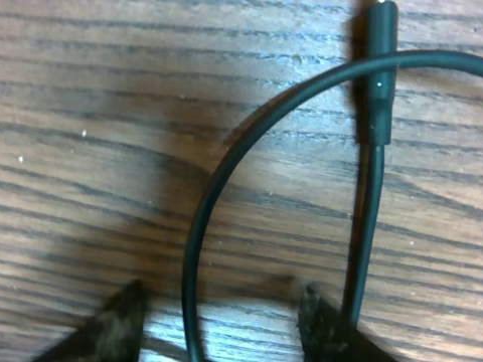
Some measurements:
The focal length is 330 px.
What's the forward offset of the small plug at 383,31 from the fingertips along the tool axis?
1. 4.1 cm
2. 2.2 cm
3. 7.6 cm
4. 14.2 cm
2

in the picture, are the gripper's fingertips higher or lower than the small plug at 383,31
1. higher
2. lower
2

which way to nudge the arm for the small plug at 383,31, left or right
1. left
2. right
2

